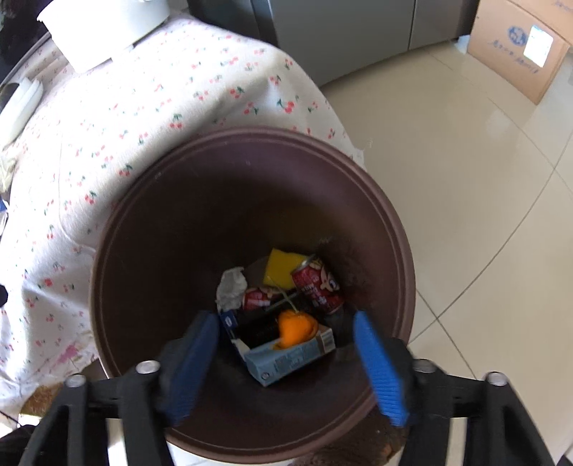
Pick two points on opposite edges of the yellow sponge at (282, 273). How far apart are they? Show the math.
Actual size ~ 5.6 cm
Edges: (279, 287), (288, 252)
Size in the image = sqrt((288 - 279)**2 + (287 - 252)**2) = 36 px
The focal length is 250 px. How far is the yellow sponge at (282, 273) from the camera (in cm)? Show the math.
Distance = focal length * actual size / size in the image = 250 * 5.6 / 36 = 38.9 cm
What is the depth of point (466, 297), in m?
0.342
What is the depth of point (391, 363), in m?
0.073
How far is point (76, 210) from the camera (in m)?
0.168
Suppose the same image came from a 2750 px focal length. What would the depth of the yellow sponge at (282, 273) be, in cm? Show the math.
Distance = focal length * actual size / size in the image = 2750 * 5.6 / 36 = 427.8 cm
